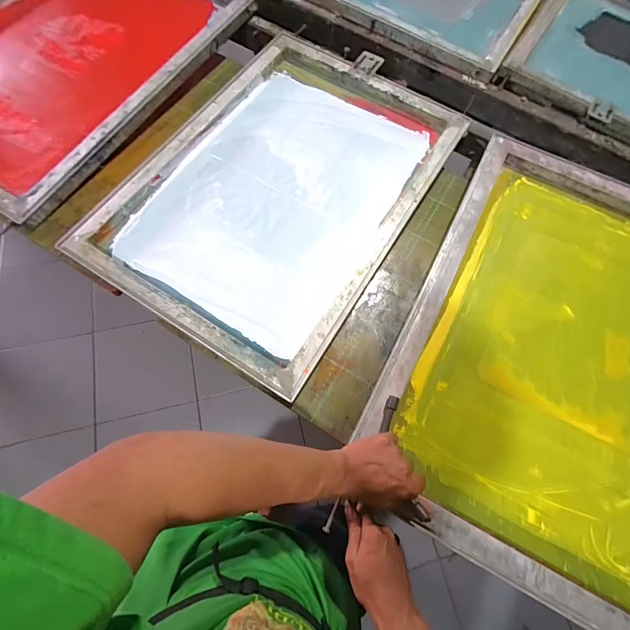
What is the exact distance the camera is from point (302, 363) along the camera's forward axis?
48.7 centimetres

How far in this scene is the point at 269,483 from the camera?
1.036ft

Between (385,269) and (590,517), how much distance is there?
1.583 feet

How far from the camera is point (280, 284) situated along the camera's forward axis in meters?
0.561

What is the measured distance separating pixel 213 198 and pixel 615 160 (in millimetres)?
895

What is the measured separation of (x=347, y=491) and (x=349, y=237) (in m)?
0.402

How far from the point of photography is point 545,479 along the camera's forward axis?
47.9 centimetres

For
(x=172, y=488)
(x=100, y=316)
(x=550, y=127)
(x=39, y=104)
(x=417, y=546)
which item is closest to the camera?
(x=172, y=488)

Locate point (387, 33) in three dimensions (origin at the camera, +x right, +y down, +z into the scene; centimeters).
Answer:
(18.0, -70.4, 80.3)

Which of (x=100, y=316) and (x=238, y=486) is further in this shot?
(x=100, y=316)

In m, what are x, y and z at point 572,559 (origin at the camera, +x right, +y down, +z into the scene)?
(0.359, 0.340, 0.447)

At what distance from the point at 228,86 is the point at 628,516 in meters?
1.042

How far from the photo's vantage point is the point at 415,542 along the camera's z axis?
4.056ft

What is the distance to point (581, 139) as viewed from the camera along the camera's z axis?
736 mm

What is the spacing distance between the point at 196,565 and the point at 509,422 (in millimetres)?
488

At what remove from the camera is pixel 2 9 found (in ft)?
2.479

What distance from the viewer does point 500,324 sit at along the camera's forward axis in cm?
55.2

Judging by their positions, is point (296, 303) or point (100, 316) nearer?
point (296, 303)

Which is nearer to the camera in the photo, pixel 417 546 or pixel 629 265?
pixel 629 265

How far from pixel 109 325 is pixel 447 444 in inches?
61.47

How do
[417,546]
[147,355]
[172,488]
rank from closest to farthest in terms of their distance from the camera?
[172,488]
[417,546]
[147,355]

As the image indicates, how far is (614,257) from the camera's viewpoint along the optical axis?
23.78 inches

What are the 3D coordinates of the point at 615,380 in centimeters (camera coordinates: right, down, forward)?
(48.8, 10.7, 52.3)
